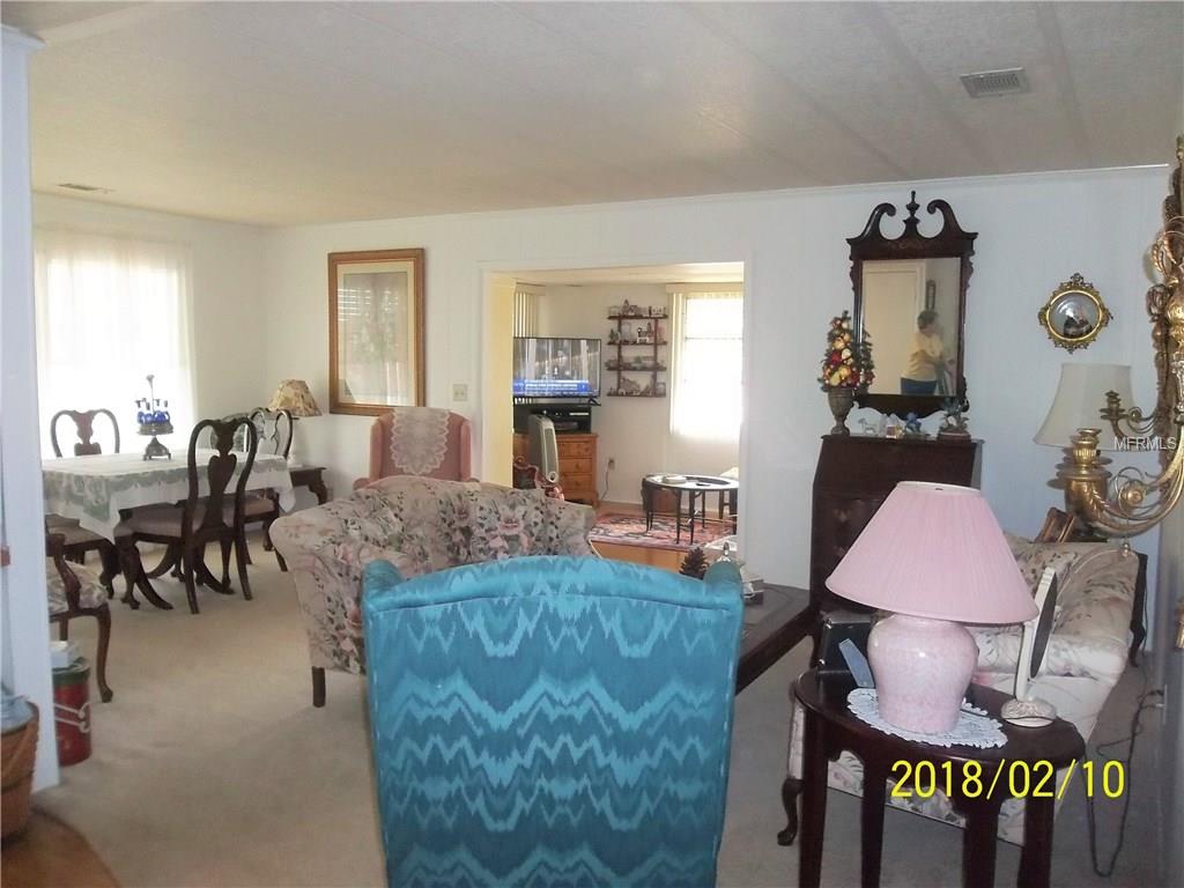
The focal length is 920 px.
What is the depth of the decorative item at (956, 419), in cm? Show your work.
Endpoints: (954, 400), (954, 439)
True size ≈ 20.6 cm
Apparent size = 439 - 400 = 39 px
Distance = focal length · true size / apparent size = 920 · 20.6 / 39 = 485.9 cm
